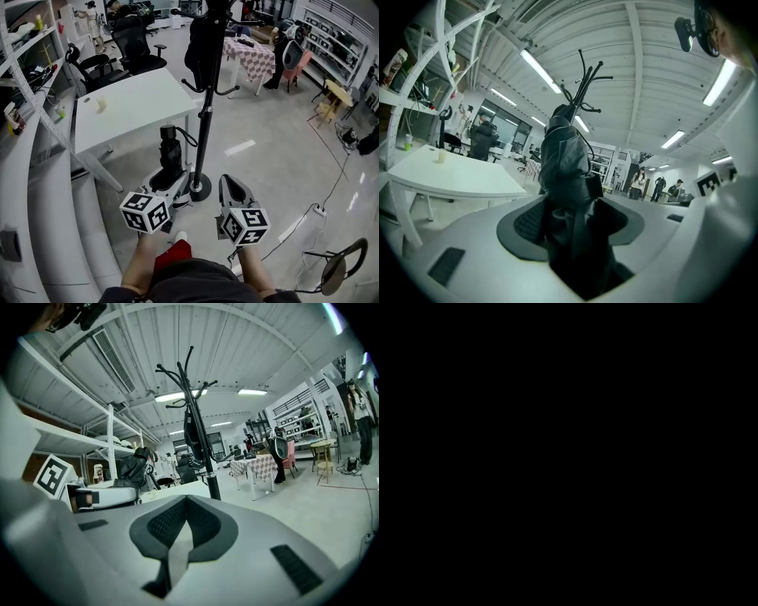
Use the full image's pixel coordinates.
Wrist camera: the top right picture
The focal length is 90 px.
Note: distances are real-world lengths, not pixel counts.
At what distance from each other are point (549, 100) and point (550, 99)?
0.292 ft

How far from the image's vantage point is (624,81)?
1345 millimetres

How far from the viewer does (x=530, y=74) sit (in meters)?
1.894

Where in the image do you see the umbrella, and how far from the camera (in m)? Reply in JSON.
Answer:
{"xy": [568, 177], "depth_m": 0.090}

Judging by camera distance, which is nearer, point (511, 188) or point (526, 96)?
point (511, 188)

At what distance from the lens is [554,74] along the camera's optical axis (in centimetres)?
177.9

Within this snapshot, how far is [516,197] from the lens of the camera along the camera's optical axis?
0.520 m

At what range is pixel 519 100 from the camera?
123.30 inches

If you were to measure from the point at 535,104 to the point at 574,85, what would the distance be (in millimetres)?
2210

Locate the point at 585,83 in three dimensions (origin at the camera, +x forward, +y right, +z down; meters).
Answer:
(0.442, 0.095, -0.388)

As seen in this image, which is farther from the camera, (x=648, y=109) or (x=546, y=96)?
(x=546, y=96)

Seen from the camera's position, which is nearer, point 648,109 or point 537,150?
point 648,109

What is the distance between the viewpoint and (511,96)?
288.3 centimetres

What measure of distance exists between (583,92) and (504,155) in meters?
4.973

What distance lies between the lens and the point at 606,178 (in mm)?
3825

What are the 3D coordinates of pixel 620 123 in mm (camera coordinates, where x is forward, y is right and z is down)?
(2709, 1733, -945)

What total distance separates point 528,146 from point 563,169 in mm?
4681

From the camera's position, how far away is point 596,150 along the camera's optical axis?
436.6 cm
